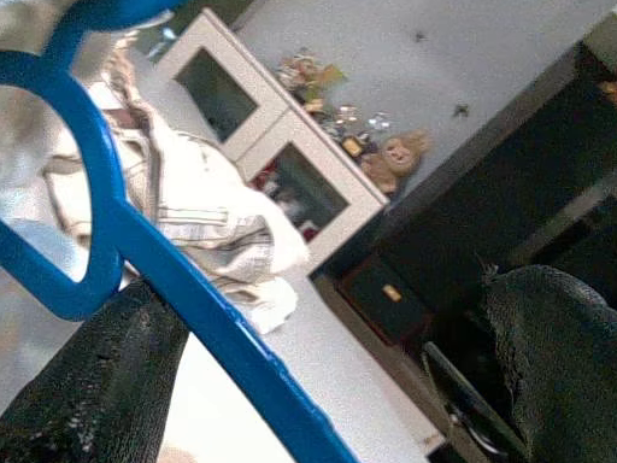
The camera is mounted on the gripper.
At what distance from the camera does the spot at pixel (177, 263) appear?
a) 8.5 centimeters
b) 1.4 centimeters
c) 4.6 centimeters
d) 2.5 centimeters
a
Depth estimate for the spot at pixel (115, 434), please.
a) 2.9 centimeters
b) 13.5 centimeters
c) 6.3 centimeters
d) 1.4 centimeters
c
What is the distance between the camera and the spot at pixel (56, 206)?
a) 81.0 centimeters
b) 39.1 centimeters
b
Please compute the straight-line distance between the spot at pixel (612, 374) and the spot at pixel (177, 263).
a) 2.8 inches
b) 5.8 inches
a
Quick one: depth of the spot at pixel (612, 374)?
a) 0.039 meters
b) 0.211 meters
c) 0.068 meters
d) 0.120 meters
c
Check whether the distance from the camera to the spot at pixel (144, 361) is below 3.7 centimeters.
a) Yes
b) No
b
